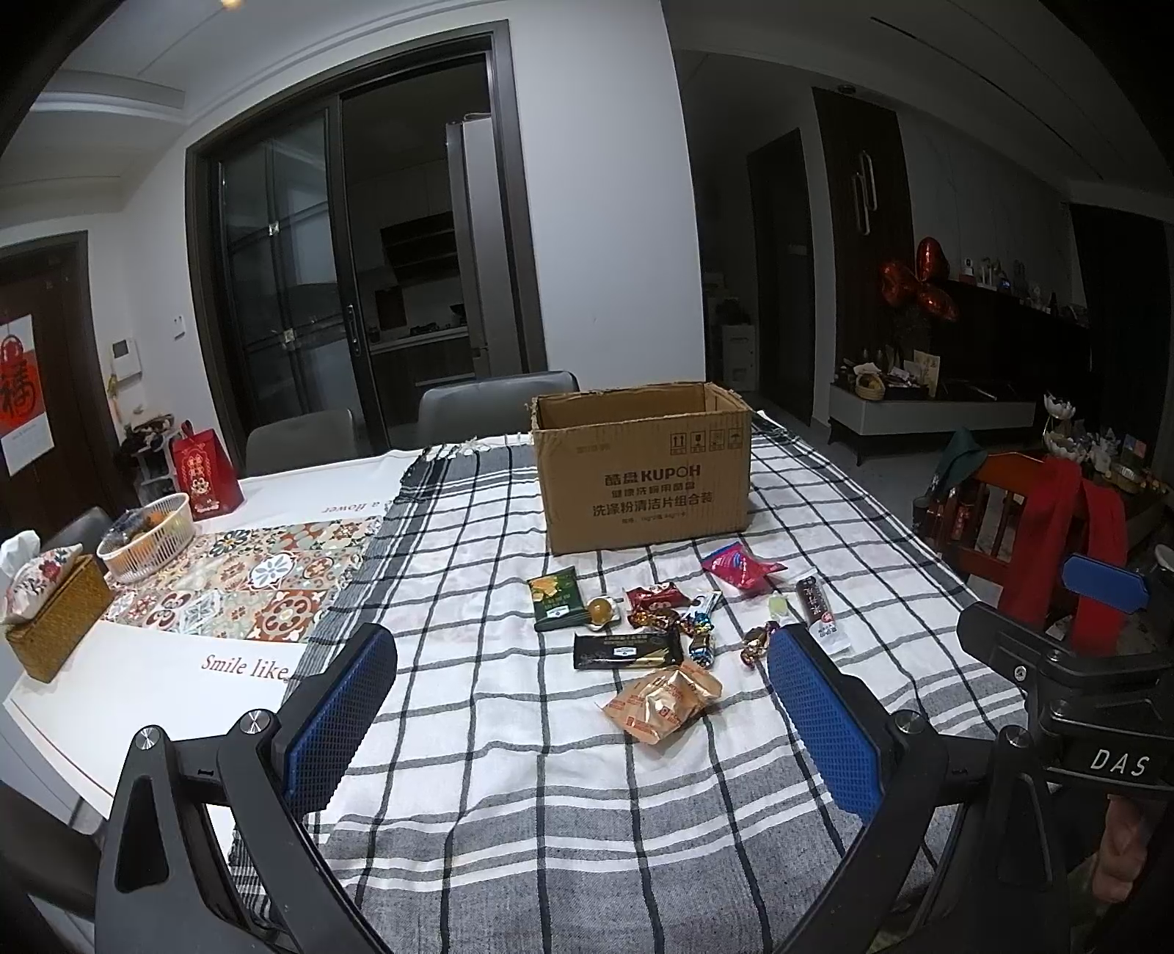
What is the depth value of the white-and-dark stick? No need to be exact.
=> 14 in
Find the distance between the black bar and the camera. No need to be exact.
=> 14 in
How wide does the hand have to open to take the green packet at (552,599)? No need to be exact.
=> 2 in
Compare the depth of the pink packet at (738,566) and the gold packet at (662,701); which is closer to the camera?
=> the gold packet
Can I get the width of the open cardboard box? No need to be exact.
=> 9 in
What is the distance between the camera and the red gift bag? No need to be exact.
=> 28 in
